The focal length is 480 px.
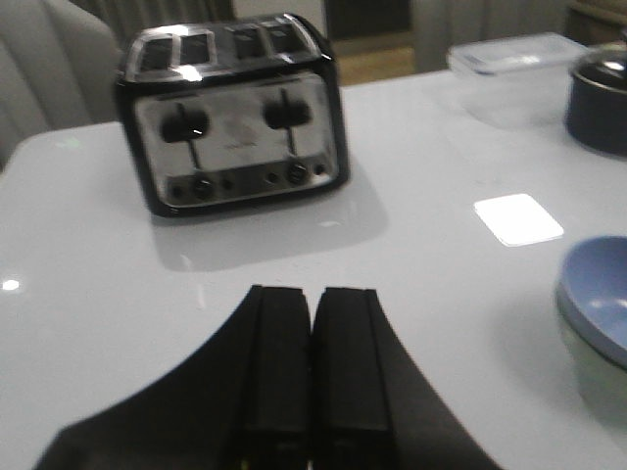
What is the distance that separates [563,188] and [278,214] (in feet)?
1.166

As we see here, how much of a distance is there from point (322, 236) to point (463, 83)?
1.659 feet

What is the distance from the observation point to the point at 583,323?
33.5 cm

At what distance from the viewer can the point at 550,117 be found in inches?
29.99

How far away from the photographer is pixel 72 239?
59.1 centimetres

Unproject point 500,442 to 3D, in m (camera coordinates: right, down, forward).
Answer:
(0.132, 0.162, 0.343)

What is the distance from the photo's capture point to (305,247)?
0.543m

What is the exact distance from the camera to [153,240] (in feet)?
1.892

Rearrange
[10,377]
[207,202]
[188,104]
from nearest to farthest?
[10,377]
[188,104]
[207,202]

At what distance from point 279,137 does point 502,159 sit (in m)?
0.321

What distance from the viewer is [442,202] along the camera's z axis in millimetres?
595

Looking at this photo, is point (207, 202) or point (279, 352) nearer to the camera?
point (279, 352)

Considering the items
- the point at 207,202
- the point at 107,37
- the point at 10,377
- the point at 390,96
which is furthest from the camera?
the point at 107,37

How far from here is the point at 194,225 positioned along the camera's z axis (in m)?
0.595

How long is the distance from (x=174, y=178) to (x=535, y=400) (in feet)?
1.405

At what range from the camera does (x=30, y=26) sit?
53.28 inches

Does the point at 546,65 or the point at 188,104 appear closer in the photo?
the point at 188,104

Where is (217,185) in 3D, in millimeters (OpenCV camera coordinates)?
(-116, -33, 574)

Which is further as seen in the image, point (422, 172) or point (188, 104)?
point (422, 172)

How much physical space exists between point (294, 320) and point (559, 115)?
79.2 centimetres

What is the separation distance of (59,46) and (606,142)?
142.3 centimetres

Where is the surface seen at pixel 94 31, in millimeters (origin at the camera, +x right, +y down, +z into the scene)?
(-645, -532, 1422)

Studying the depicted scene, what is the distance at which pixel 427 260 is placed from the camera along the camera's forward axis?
508 millimetres
